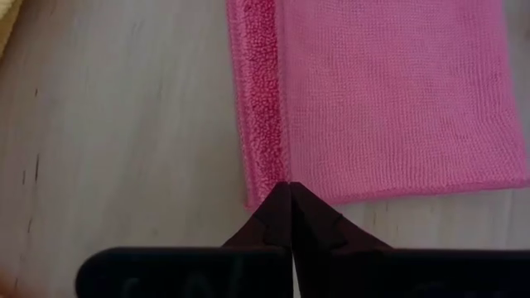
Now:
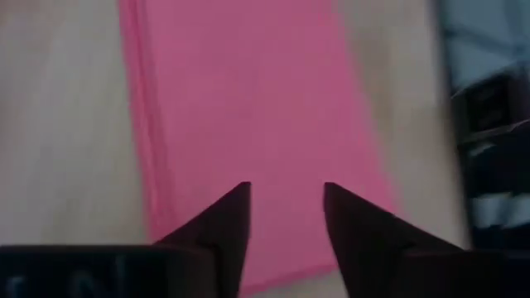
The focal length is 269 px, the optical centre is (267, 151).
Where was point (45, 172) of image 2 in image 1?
[119, 54]
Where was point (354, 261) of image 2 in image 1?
on the gripper
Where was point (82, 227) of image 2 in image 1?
[155, 114]
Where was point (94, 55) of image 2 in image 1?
out of view
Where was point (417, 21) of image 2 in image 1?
out of view
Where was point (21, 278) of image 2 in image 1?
on the gripper
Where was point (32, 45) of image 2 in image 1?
out of view
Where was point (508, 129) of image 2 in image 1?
out of view
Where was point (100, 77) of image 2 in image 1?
out of view
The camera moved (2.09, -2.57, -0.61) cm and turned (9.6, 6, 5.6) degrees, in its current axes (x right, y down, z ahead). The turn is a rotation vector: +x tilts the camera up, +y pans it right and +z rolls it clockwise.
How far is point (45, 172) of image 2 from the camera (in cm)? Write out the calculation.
Match in image 1: (119, 54)
Lens distortion: small
With the camera's turn undone = (119, 54) rotated by (-9.6, -6, -5.6) degrees = (80, 114)
Disparity in y = 114 − 172 = -58 px
Pixels from centre = 114 − 151 = -37 px
Depth = (focal length × move down − pixels from centre × move ahead) / disparity = (269 × (-2.57) − (-37) × (-0.61)) / (-58) = (-691.33 − 22.57) / (-58) = -713.9 / (-58) = 12.3 cm
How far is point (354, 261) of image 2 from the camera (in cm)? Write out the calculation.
Match in image 1: it moves with the camera, so can't triangulate
Depth by eye ≈ 7.8 cm
